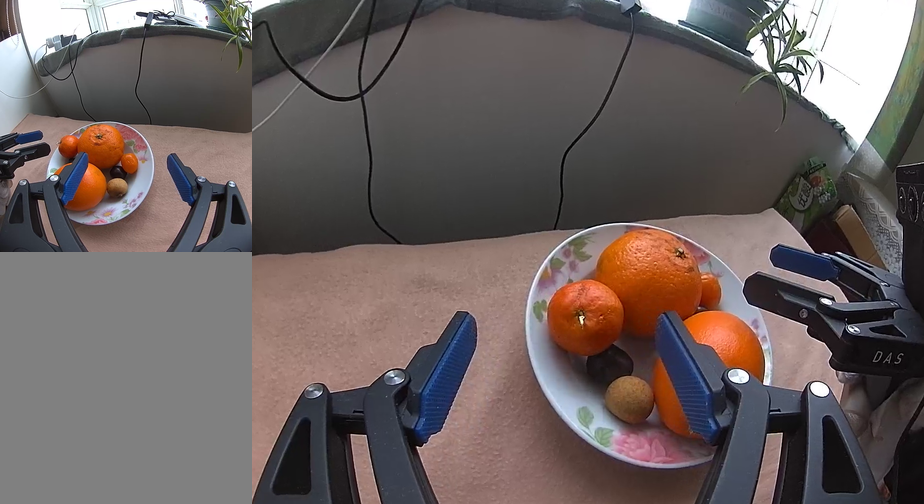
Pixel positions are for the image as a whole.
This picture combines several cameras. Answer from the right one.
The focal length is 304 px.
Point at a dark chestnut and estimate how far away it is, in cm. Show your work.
Pixel: (609, 364)
Edge pixels: (588, 376), (630, 355)
Size in pixels = sqrt((630 - 588)^2 + (376 - 355)^2) = 47 px
Actual size ≈ 2.6 cm
Distance from the camera = focal length * actual size / size in pixels = 304 * 2.6 / 47 = 16.8 cm
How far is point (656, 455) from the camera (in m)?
0.119
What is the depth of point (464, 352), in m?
0.099
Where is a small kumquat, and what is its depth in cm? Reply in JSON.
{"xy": [711, 290], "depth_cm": 20.5}
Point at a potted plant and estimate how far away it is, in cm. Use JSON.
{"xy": [730, 6], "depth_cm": 32.2}
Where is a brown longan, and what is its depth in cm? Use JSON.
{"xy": [630, 399], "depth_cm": 13.8}
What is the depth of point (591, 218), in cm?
47.5
